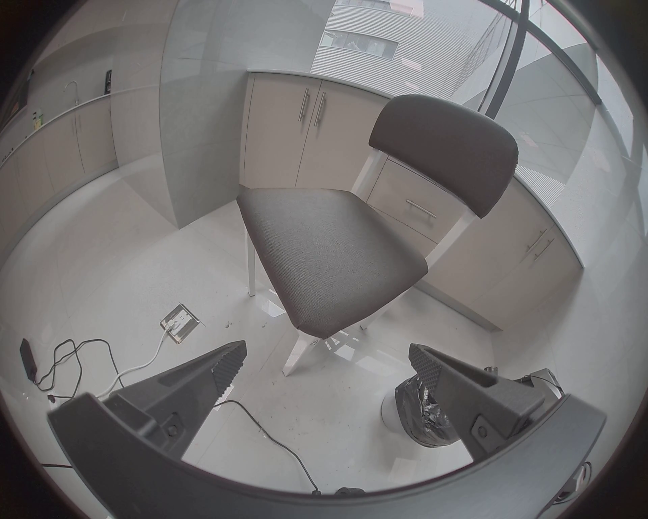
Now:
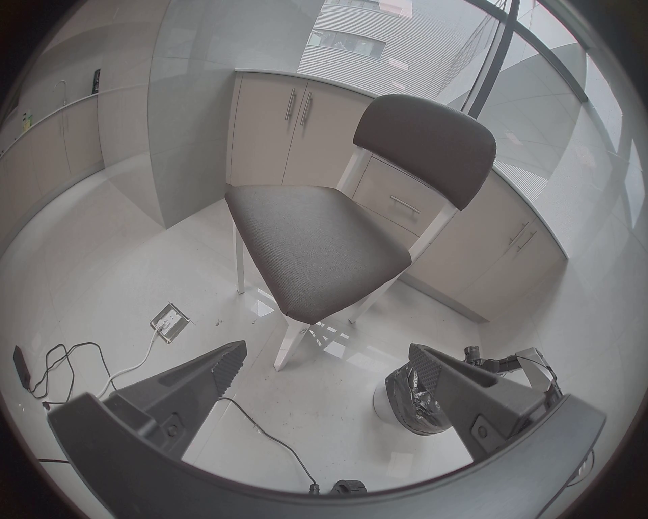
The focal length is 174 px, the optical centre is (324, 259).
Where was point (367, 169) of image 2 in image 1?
[382, 172]
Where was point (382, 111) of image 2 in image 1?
[398, 112]
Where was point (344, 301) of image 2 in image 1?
[358, 315]
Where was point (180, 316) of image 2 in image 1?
[190, 317]
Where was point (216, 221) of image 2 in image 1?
[229, 222]
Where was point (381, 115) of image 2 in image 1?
[397, 116]
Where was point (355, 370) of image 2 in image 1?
[365, 377]
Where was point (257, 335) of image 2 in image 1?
[267, 339]
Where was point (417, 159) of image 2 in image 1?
[436, 163]
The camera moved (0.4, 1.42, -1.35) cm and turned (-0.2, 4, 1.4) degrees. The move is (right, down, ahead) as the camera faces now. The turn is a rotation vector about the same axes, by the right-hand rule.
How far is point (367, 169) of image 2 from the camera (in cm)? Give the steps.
Same point in image 1: (382, 172)
Lens distortion: too large to triangulate
Depth ≈ 70.3 cm
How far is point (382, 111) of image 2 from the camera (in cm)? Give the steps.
Same point in image 1: (398, 112)
Lens distortion: too large to triangulate
Depth ≈ 38.9 cm
